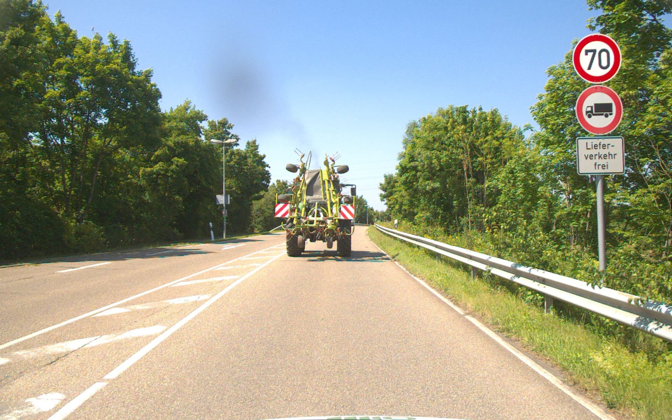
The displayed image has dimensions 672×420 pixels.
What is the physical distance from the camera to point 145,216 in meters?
37.1

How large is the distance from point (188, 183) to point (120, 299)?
1382 inches

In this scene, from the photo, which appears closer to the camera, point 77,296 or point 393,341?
point 393,341

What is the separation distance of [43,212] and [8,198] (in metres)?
2.60

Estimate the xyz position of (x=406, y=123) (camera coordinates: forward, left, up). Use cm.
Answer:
(4686, -542, 657)

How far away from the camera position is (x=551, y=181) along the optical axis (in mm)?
22069

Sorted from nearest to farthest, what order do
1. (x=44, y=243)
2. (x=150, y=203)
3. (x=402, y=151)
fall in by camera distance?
(x=44, y=243)
(x=150, y=203)
(x=402, y=151)

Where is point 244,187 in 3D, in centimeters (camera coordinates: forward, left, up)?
(5976, 1026, 195)

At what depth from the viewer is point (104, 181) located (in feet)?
111

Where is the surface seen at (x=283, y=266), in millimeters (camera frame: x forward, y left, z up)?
(16380, 1688, -1642)

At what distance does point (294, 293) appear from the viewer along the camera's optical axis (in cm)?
1068

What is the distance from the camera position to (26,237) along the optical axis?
80.5 feet

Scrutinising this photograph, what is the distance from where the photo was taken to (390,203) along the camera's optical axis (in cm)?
7077

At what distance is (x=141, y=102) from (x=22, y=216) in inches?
332

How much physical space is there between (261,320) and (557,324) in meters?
3.96

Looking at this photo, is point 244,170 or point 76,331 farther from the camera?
point 244,170

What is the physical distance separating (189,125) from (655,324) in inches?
1652

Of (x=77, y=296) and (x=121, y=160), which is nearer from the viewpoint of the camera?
(x=77, y=296)

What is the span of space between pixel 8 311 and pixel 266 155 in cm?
5311

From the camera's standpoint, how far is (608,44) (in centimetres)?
702

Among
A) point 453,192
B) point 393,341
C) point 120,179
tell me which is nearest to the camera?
point 393,341

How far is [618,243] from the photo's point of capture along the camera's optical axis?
21.9 meters

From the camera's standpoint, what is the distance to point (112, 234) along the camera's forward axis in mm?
32287
